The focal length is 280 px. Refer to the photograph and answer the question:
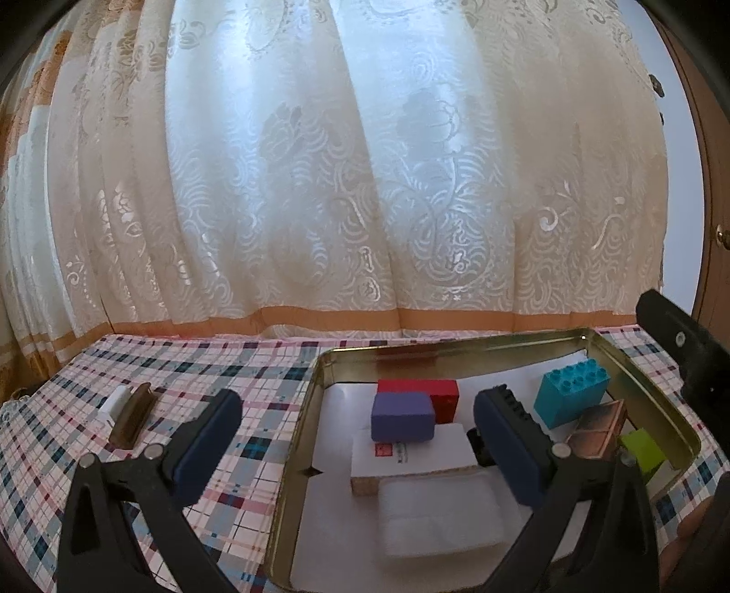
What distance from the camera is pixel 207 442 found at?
0.241 ft

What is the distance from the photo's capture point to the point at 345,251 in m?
0.314

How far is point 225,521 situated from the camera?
13.5 centimetres

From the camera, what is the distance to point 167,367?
1.057 feet

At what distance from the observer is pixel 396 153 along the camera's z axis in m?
0.268

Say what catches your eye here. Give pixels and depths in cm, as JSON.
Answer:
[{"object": "gold tin", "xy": [301, 438], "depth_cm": 16.8}]

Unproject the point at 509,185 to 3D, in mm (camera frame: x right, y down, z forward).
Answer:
(171, -142, 256)

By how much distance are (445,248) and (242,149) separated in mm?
295

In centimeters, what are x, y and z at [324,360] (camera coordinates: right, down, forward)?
(-2.8, 4.1, 23.9)

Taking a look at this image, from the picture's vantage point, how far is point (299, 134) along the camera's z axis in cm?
25.8

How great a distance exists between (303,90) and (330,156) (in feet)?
0.293

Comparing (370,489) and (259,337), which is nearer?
(370,489)

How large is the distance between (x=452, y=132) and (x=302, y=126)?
0.527 feet

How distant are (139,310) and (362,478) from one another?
0.493 metres

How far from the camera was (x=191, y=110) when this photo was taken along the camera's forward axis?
0.795ft

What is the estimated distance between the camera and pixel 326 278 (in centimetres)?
34.0

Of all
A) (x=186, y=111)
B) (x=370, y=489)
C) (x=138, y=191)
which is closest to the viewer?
(x=370, y=489)

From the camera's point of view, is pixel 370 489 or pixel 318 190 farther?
pixel 318 190
